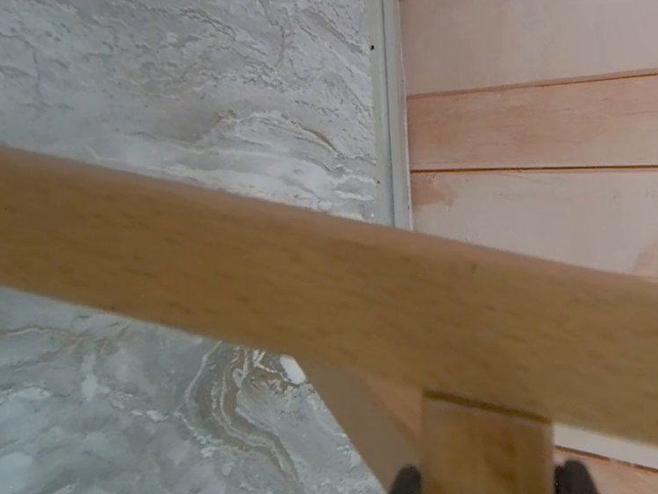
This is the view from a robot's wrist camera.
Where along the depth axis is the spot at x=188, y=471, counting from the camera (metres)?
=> Its depth is about 0.303 metres.
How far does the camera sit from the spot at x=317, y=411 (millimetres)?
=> Estimated at 350 millimetres.
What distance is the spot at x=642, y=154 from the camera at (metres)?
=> Looks like 0.332 metres.
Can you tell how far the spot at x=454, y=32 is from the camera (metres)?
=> I'd say 0.412 metres.
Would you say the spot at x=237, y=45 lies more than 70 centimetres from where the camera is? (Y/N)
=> N
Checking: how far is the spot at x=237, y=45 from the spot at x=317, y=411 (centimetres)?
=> Just about 18.4 centimetres.
